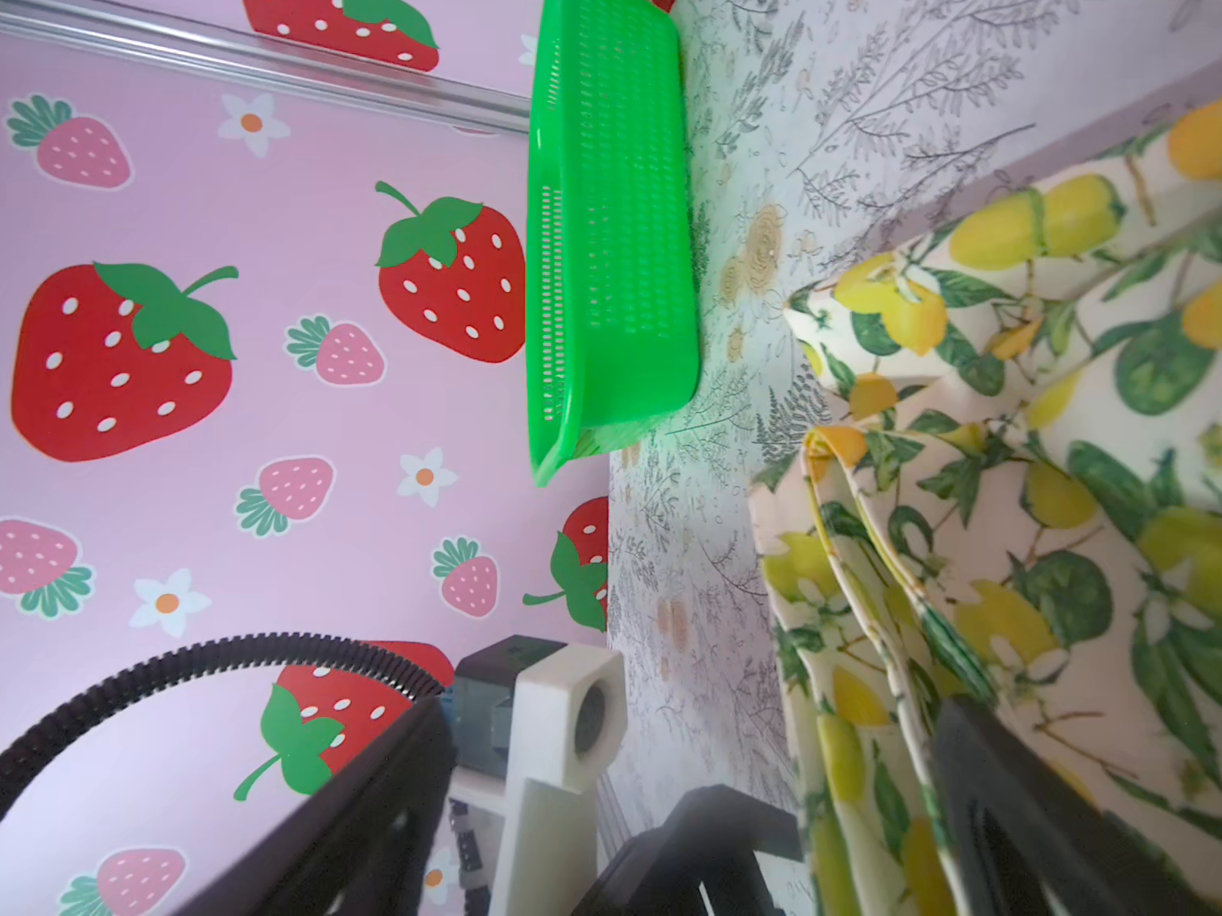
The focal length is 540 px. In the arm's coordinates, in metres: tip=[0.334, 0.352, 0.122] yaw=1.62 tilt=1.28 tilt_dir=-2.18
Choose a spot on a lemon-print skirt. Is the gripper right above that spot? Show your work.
Lemon-print skirt: at (1124, 518)
Going straight down, the gripper lands at: (903, 704)
Error right in the picture ≈ 0.018 m
Error up in the picture ≈ 0.035 m
Picture right, in the arm's axes = (cos(yaw), sin(yaw)) = (cos(1.62), sin(1.62)) = (-0.049, 0.999)
Picture up, in the arm's axes = (-sin(yaw), cos(yaw)) = (-0.999, -0.049)
Move = error right · picture right + error up · picture up = 0.018 · (-0.049, 0.999) + 0.035 · (-0.999, -0.049) = (-0.036, 0.016) m
New position = tip + move = (0.334, 0.352) + (-0.036, 0.016) = (0.298, 0.368) m
Distance to move = √((-0.036)² + 0.016²) = 0.039 m
Lined up (within 0.02 m)? 0.039 ≥ 0.02, so no
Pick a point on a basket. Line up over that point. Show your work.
Basket: at (608, 243)
Going straight down, the gripper lands at: (903, 704)
Error right in the picture ≈ -0.228 m
Error up in the picture ≈ 0.195 m
Picture right, in the arm's axes = (cos(yaw), sin(yaw)) = (cos(1.62), sin(1.62)) = (-0.049, 0.999)
Picture up, in the arm's axes = (-sin(yaw), cos(yaw)) = (-0.999, -0.049)
Move = error right · picture right + error up · picture up = -0.228 · (-0.049, 0.999) + 0.195 · (-0.999, -0.049) = (-0.184, -0.237) m
New position = tip + move = (0.334, 0.352) + (-0.184, -0.237) = (0.150, 0.115) m
Distance to move = √((-0.184)² + (-0.237)²) = 0.300 m
Lined up already (within 0.02 m)? 0.300 ≥ 0.02, so no
